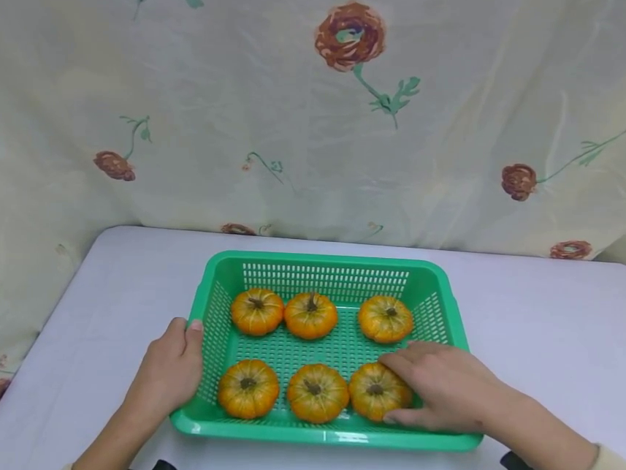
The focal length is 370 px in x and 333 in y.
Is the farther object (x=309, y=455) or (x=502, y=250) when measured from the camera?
(x=502, y=250)

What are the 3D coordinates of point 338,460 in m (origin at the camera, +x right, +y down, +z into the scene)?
(0.032, 0.314, 0.469)

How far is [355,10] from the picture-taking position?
14.10 inches

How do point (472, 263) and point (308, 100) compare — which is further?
point (472, 263)

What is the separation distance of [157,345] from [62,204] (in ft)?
1.065

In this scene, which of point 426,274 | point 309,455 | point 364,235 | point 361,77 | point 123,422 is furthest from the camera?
point 364,235

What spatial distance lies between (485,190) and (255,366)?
1.476ft

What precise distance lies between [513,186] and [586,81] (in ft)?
0.585

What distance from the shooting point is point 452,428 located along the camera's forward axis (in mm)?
400

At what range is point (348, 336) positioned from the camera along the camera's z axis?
573 mm

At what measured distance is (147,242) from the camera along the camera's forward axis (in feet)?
2.236

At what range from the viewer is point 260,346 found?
554 mm

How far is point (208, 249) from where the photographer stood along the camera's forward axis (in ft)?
2.308

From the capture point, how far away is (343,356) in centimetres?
55.6

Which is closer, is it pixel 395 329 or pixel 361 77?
pixel 361 77

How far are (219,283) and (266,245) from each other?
0.591ft

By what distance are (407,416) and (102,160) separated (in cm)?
55.7

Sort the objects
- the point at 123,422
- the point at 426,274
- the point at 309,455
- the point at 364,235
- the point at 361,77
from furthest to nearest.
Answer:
the point at 364,235 > the point at 426,274 > the point at 309,455 > the point at 361,77 > the point at 123,422

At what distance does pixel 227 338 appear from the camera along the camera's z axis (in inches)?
21.61

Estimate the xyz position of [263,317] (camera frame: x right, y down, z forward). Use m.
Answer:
(-0.072, 0.132, 0.535)

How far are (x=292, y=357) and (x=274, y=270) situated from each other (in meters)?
0.154

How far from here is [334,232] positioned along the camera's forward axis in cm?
68.8

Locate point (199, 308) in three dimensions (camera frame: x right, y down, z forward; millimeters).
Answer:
(-149, 107, 483)
